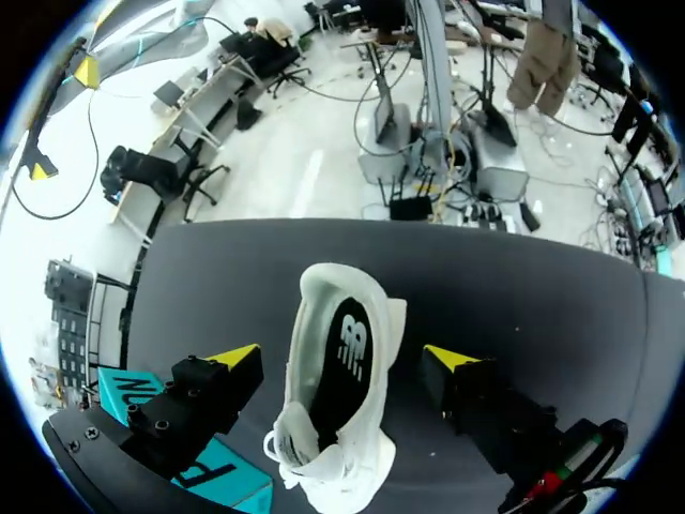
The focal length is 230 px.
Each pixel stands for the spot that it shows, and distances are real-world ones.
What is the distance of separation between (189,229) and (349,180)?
1042 millimetres

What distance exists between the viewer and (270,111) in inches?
82.56

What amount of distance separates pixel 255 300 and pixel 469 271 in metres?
0.287

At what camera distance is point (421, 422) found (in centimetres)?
18.9

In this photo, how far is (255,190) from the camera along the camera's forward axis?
5.299 feet

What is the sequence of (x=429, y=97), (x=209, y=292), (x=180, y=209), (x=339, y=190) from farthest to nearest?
(x=180, y=209) → (x=339, y=190) → (x=429, y=97) → (x=209, y=292)

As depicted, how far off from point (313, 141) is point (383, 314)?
5.753 feet

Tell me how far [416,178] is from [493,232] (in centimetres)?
85.7

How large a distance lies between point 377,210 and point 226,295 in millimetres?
850

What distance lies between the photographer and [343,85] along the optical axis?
1.827 metres

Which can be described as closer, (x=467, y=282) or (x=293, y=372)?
(x=293, y=372)

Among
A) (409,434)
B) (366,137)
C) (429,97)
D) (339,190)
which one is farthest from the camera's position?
(339,190)

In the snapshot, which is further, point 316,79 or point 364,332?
point 316,79

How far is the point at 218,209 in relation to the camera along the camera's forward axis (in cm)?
170.1

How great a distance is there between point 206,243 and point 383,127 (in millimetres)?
795

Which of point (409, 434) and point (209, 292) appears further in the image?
point (209, 292)

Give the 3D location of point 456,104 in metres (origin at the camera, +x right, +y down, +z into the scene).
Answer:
(0.523, -0.735, 0.760)

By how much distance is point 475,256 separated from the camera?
0.757 ft

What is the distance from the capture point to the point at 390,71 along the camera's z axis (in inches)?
67.97

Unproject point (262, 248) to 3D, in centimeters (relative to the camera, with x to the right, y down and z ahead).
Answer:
(-12.6, -2.2, 33.8)

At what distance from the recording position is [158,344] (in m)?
0.368

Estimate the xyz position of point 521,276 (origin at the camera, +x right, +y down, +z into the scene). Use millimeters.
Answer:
(207, 16, 203)

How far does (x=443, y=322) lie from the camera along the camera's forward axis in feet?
0.722
